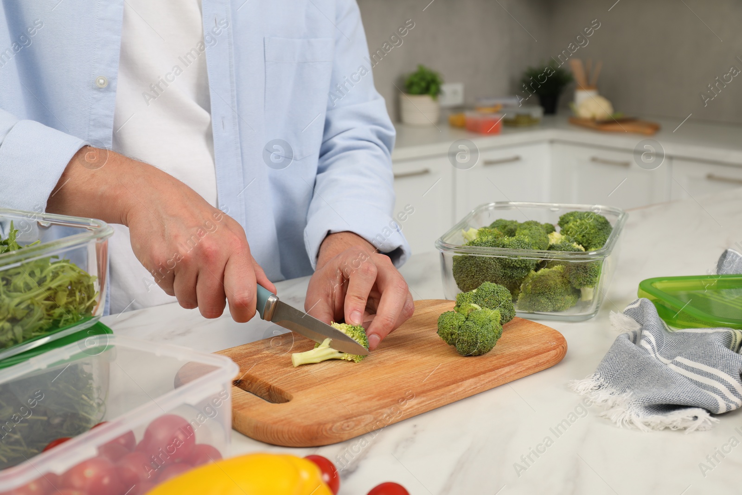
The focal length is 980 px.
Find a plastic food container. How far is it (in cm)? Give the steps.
Position in the image: (530, 255)
Edges: (436, 242), (617, 258)
Span in pixels = sqrt((617 - 436)**2 + (258 - 242)**2) = 182 px
True span ~ 18.9 cm
Distance = focal length * true span / span in pixels = 980 * 18.9 / 182 = 101.8 cm
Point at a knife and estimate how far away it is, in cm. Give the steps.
Position in the image: (303, 323)
Edges: (258, 299), (367, 354)
Span in pixels = sqrt((367 - 258)**2 + (354 - 299)**2) = 122 px
True span ~ 11.4 cm
Distance = focal length * true span / span in pixels = 980 * 11.4 / 122 = 91.6 cm
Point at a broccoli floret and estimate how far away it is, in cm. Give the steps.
Position in the image: (493, 265)
Edges: (453, 272), (532, 248)
Span in pixels = sqrt((532 - 453)**2 + (272 - 248)**2) = 83 px
True span ~ 8.4 cm
Distance = focal length * true span / span in pixels = 980 * 8.4 / 83 = 99.2 cm
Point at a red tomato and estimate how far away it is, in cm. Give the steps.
Position in the image: (169, 439)
Edges: (137, 446), (195, 433)
Span in pixels = sqrt((195 - 137)**2 + (446 - 433)**2) = 59 px
True span ~ 4.0 cm
Distance = focal length * true span / span in pixels = 980 * 4.0 / 59 = 66.4 cm
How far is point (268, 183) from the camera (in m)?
1.239
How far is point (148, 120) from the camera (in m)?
1.120
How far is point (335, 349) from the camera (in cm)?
90.1
